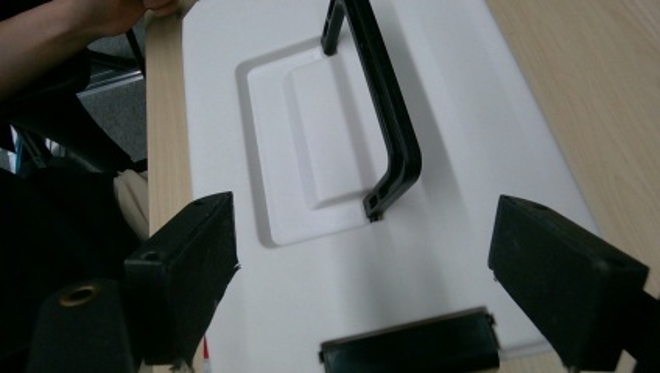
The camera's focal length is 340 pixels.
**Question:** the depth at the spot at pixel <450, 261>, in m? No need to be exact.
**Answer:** 0.14

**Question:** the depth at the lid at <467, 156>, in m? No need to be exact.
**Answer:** 0.15

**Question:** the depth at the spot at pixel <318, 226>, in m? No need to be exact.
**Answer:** 0.16

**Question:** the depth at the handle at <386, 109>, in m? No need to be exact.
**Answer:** 0.13

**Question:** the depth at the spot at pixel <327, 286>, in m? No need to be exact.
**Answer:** 0.15

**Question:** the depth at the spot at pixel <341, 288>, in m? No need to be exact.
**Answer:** 0.15

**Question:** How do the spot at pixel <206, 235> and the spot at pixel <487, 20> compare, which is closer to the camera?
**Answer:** spot at pixel <206, 235>

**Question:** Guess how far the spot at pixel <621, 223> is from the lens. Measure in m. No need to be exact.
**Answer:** 0.26

